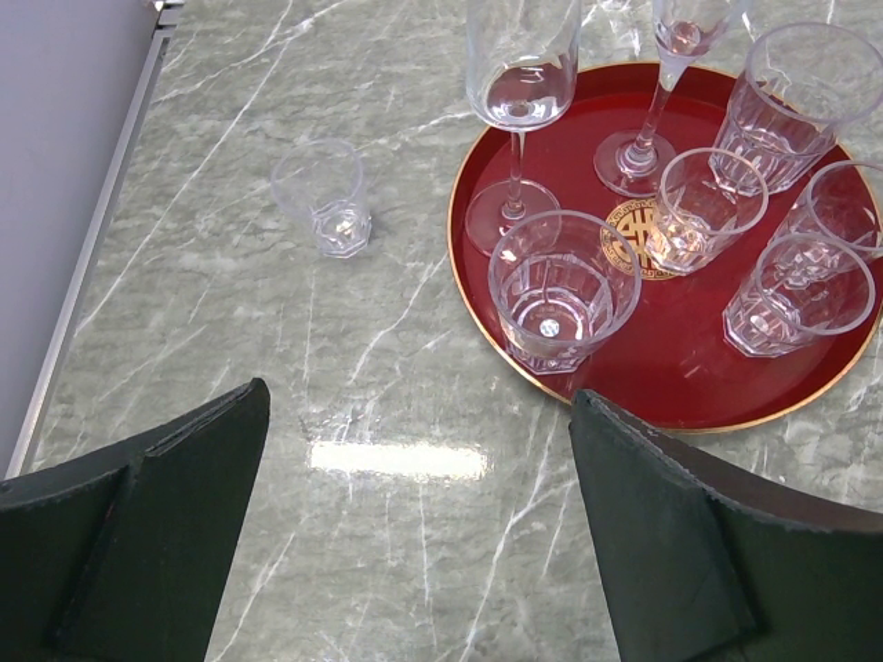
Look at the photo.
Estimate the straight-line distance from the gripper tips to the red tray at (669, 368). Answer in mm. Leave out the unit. 271
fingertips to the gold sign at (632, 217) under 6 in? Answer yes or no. No.
